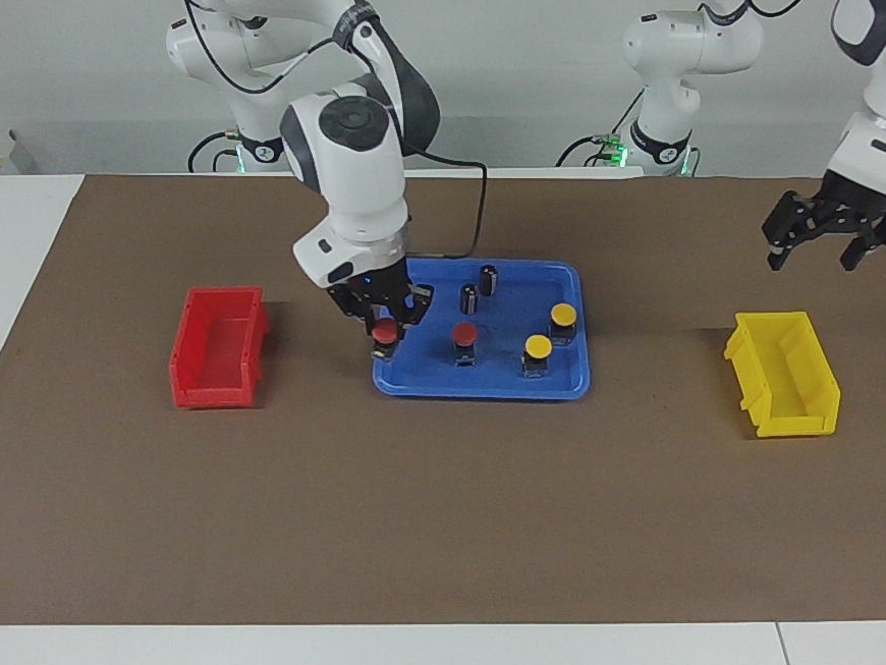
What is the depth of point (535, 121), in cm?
193.3
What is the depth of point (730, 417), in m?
0.946
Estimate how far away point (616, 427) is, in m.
0.941
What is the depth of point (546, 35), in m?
1.687
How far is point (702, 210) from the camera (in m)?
1.200
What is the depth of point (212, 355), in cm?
99.0
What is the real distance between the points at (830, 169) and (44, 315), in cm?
113.7
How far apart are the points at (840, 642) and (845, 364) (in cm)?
42.3
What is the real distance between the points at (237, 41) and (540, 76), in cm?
95.4
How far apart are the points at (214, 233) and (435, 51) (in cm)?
88.5
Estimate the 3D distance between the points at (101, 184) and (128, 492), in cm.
64.0
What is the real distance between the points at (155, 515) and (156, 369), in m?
0.232
